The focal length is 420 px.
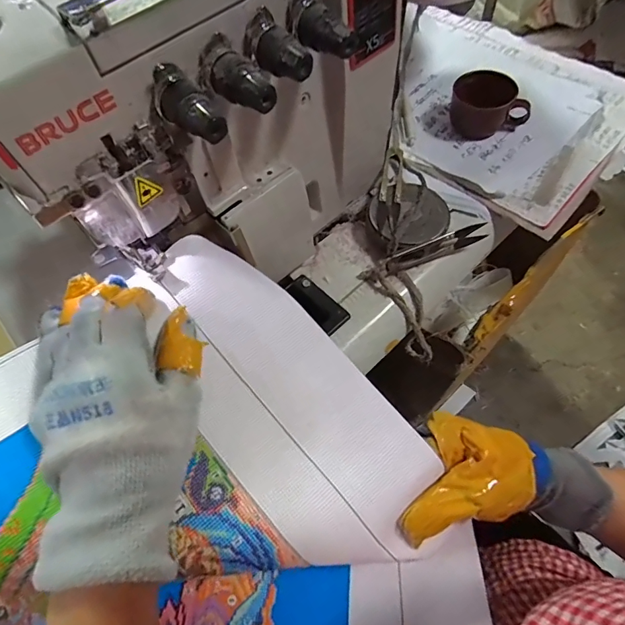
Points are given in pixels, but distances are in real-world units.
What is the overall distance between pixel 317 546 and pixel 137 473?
0.374ft

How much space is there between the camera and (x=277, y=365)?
271mm

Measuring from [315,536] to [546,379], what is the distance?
104.5 cm

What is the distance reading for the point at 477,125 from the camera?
458 millimetres

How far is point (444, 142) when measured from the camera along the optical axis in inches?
18.62

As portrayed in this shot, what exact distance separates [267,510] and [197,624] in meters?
0.127

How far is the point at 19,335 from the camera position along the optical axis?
0.875ft

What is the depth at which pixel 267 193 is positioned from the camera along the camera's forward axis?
12.03 inches

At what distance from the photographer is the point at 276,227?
329 millimetres

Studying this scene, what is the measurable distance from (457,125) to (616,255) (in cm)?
106.6

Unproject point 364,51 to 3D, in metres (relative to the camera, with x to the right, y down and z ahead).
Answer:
(0.037, -0.185, 0.297)

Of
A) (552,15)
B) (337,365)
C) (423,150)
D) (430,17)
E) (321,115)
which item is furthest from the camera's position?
(552,15)

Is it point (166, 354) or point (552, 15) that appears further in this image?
point (552, 15)

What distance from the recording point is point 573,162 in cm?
44.7

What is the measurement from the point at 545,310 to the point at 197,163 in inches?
44.95

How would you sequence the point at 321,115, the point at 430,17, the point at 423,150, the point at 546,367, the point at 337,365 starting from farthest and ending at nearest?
1. the point at 546,367
2. the point at 430,17
3. the point at 423,150
4. the point at 321,115
5. the point at 337,365

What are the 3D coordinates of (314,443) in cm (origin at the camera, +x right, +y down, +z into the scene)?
(0.1, 8.1, 25.8)

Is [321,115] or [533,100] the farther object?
[533,100]

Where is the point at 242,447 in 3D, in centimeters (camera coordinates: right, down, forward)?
(-4.3, 8.2, 25.4)

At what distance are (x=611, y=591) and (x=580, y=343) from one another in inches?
41.14

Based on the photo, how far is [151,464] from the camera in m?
0.200

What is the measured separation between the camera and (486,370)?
110.1 centimetres

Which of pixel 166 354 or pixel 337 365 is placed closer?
pixel 166 354
